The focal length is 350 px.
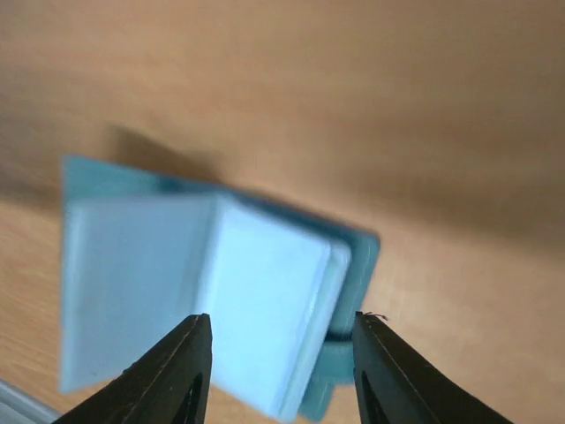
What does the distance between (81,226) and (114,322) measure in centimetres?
4.8

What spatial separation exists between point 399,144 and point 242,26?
0.087 meters

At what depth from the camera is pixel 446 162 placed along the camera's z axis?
0.136 meters

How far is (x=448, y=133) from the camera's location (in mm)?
134

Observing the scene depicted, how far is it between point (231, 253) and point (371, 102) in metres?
0.091

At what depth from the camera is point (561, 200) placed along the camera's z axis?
0.125 metres

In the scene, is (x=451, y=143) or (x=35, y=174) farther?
(x=35, y=174)

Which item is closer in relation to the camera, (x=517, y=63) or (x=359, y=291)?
(x=517, y=63)

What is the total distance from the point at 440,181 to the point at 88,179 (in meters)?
0.165

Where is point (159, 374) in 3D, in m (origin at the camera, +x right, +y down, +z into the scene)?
(-0.022, 0.030, 0.063)

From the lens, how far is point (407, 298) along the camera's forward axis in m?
0.151

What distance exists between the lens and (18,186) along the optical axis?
0.229m

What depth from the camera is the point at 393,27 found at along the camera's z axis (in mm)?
134

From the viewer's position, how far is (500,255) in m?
0.135

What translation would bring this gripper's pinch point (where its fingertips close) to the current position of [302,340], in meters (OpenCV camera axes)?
(0.010, 0.026, 0.062)

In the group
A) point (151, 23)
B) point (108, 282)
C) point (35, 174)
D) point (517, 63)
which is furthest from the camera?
point (35, 174)

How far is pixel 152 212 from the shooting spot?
0.476 feet

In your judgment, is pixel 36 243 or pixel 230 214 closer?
pixel 230 214

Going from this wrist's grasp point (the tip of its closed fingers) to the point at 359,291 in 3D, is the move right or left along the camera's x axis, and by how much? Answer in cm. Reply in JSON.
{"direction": "right", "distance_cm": 3.5}

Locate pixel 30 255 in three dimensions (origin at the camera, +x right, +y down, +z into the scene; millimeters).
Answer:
(-172, 32, 237)

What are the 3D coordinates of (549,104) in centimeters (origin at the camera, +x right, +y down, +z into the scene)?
(9.5, -3.7, 12.1)

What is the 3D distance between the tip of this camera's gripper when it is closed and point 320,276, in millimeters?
58

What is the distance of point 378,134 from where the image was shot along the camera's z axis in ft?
0.469

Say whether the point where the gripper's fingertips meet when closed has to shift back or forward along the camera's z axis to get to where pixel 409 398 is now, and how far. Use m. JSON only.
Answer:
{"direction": "back", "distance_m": 0.036}

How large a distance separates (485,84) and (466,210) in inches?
1.87

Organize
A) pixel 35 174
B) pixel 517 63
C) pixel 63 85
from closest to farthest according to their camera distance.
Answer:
pixel 517 63
pixel 63 85
pixel 35 174

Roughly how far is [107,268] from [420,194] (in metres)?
0.131
